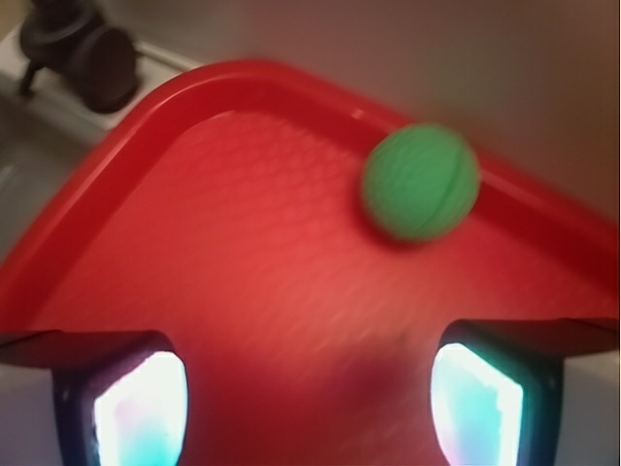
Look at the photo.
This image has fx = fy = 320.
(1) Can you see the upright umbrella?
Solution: no
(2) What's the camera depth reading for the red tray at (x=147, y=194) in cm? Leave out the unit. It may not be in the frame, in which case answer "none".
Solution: 14.2
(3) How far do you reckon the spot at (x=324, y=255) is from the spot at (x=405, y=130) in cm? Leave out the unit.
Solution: 5.7
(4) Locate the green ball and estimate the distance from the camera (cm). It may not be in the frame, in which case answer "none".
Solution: (x=422, y=182), 10.6 cm
